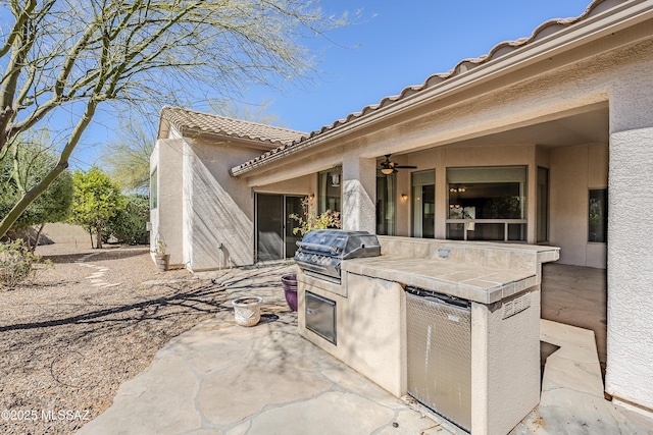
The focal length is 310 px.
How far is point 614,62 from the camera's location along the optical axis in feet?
9.55

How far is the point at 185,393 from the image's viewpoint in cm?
345

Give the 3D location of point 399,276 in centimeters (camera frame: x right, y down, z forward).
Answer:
(76, 62, 320)

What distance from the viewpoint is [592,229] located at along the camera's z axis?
10.2m

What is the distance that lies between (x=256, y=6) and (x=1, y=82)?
150 inches

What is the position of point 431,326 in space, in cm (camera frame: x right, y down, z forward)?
(100, 105, 295)

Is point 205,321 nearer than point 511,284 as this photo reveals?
No

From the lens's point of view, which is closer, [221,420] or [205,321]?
[221,420]

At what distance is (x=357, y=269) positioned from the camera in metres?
3.78

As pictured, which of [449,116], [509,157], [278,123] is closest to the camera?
[449,116]

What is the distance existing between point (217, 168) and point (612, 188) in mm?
10580

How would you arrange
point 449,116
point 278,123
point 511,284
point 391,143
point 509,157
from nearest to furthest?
1. point 511,284
2. point 449,116
3. point 391,143
4. point 509,157
5. point 278,123

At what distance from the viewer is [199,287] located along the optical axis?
28.0ft

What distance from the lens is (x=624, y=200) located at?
9.56ft

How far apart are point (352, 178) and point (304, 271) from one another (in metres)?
2.19

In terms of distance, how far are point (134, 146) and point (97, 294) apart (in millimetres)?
18139

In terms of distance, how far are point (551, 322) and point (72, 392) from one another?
282 inches

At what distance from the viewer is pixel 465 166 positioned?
31.1 feet

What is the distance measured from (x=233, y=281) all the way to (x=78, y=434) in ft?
21.2

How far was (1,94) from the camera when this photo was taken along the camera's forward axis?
436 centimetres

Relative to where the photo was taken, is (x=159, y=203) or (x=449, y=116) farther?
(x=159, y=203)

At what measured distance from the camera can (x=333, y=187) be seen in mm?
11000

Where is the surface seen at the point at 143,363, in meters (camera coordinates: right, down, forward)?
(-2.51, 2.00, 4.21)
